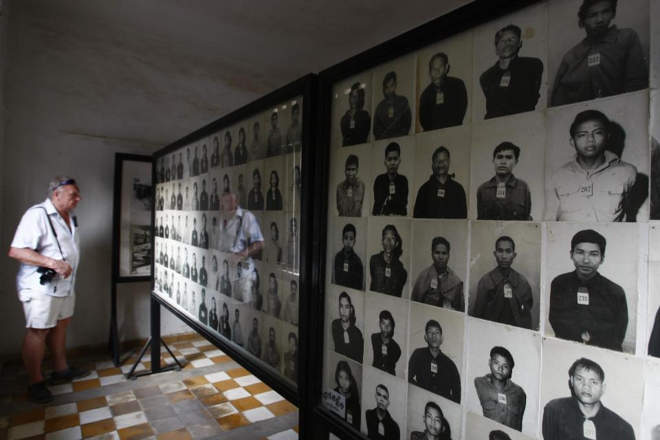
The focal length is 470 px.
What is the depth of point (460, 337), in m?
1.324
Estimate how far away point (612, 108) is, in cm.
106.7
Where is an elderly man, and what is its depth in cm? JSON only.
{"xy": [48, 281], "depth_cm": 338.0}
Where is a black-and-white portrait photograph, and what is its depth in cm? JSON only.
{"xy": [593, 284], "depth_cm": 108.8}
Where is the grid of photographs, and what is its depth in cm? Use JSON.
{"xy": [235, 233], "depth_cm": 245.4}
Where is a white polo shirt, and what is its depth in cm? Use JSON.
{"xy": [47, 247], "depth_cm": 341.0}
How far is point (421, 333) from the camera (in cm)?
141.8
